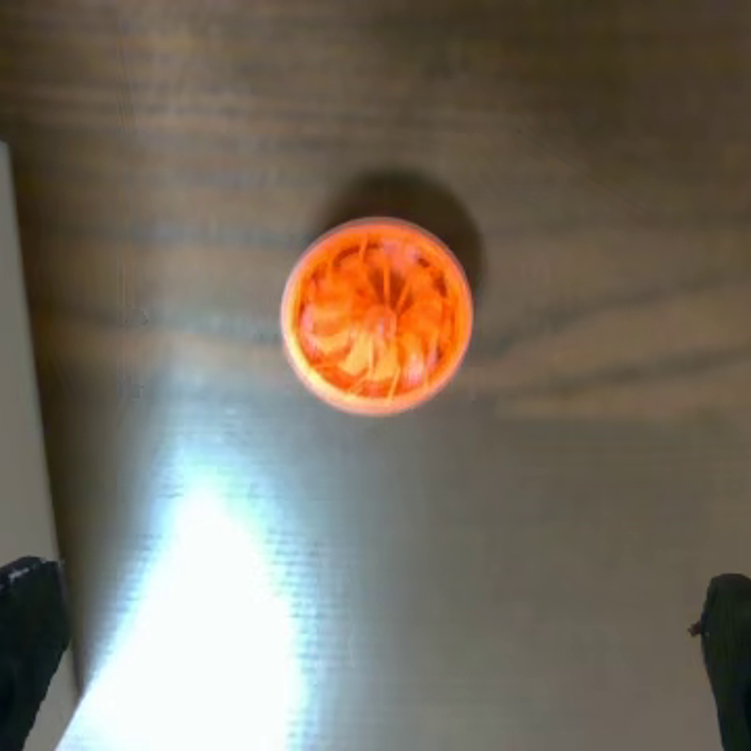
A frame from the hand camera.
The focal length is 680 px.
gap fingertips the orange disc (centimeters) ... 10.2
